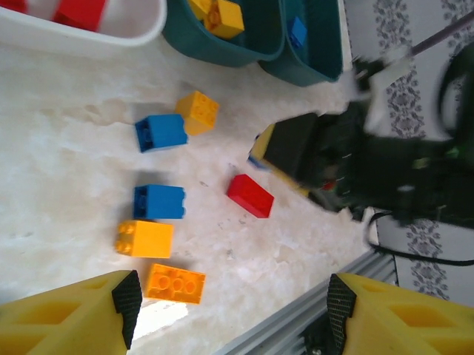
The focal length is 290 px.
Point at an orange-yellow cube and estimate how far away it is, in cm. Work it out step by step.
Location: (198, 110)
Edge pixels: (189, 95), (208, 129)
Span in the image = √((208 - 189)² + (129 - 95)²) = 39 px
Real span ≈ 4.1 cm
Depth = focal length × real span / span in the image = 290 × 4.1 / 39 = 30.5 cm
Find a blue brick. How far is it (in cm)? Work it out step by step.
Location: (157, 201)
Edge pixels: (134, 202), (183, 202)
Span in the image = 183 - 134 = 49 px
Real span ≈ 4.7 cm
Depth = focal length × real span / span in the image = 290 × 4.7 / 49 = 27.8 cm
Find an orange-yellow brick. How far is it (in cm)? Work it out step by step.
Location: (142, 238)
Edge pixels: (118, 236), (171, 241)
Span in the image = √((171 - 118)² + (241 - 236)²) = 53 px
Real span ≈ 4.8 cm
Depth = focal length × real span / span in the image = 290 × 4.8 / 53 = 26.3 cm
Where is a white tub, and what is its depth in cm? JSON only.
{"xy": [132, 22], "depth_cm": 28.4}
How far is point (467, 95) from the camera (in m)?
0.14
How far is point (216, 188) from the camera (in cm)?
36.2
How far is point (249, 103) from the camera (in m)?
0.42
